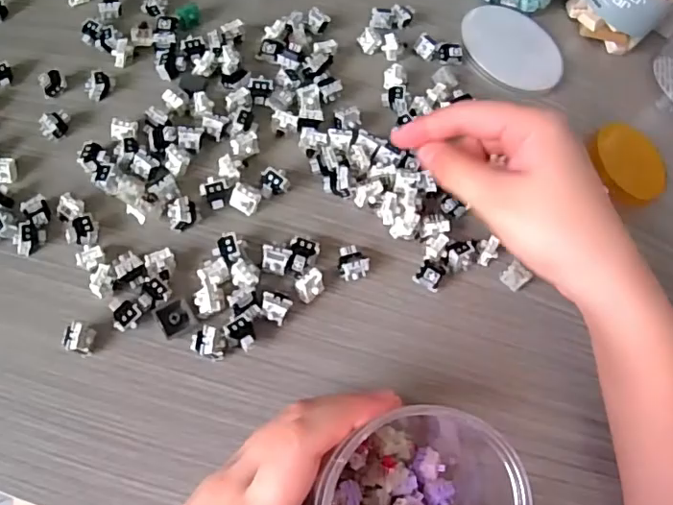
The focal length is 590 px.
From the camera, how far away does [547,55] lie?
41.1 cm

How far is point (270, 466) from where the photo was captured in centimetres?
21.3

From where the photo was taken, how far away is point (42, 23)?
356mm

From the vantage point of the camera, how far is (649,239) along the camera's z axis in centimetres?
38.7

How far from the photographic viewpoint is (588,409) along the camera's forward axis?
326 mm

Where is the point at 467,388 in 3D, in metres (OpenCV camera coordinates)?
(0.073, 0.074, 0.316)

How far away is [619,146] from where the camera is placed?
1.273ft

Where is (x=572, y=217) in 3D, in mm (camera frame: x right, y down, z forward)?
(110, -19, 261)

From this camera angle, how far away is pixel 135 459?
26.8 centimetres

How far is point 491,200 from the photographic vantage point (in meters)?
0.277

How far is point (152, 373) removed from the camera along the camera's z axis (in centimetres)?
28.5
